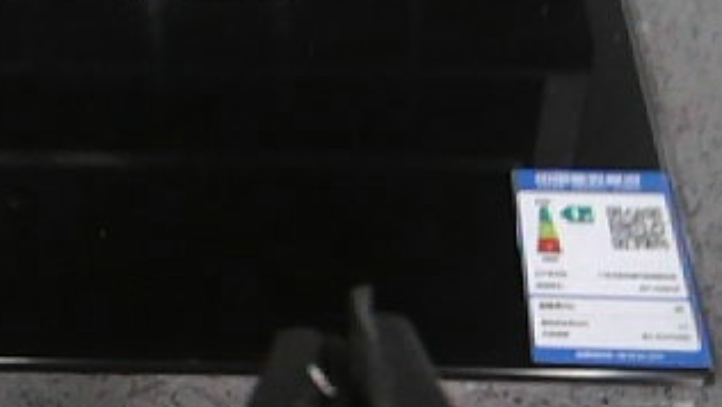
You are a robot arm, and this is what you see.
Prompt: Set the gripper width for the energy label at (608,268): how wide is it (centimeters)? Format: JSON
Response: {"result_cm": 4.7}

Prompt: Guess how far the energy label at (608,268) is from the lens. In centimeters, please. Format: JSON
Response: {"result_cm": 31.2}

